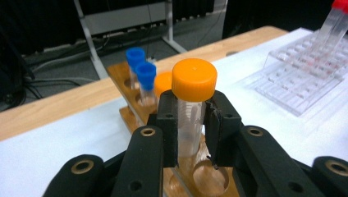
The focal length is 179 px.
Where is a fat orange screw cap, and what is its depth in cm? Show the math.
Position in the image: (194, 79)
Opposite edges: (172, 80), (216, 80)
Apparent span = 216 - 172 = 44 px
Real span ≈ 1.8 cm
Depth = focal length · real span / apparent span = 179 · 1.8 / 44 = 7.3 cm
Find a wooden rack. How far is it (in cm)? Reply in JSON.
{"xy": [207, 180], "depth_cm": 11.3}
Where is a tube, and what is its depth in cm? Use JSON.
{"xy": [189, 123], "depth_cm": 8.7}
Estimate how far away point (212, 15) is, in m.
2.519
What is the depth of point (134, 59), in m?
0.157
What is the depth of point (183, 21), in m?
2.324
